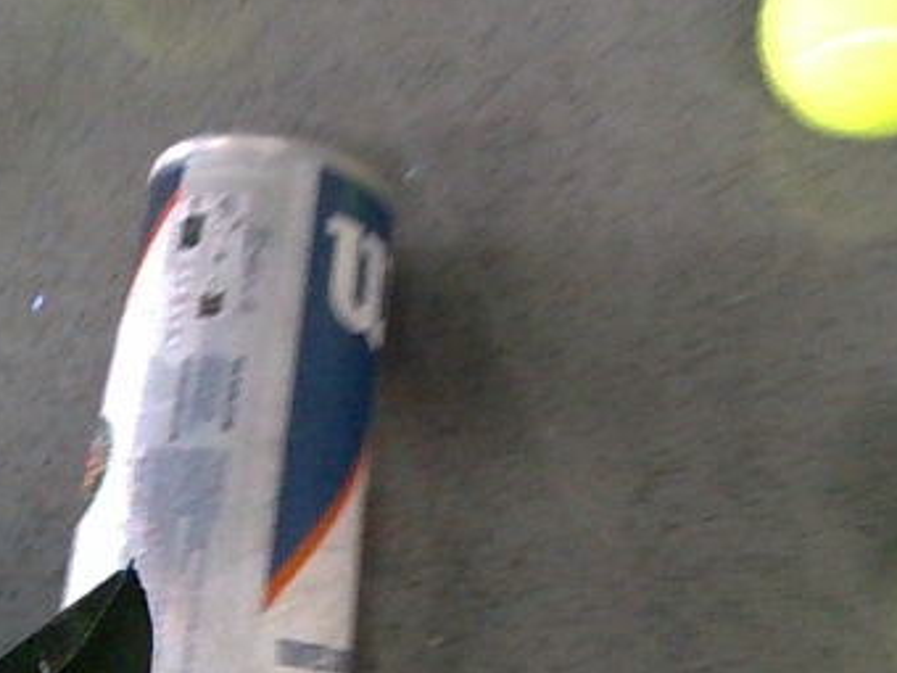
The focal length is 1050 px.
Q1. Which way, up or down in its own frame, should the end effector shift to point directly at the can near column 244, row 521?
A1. down

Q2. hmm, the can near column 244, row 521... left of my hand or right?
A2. left

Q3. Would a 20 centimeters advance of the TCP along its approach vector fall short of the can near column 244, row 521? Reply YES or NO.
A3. NO

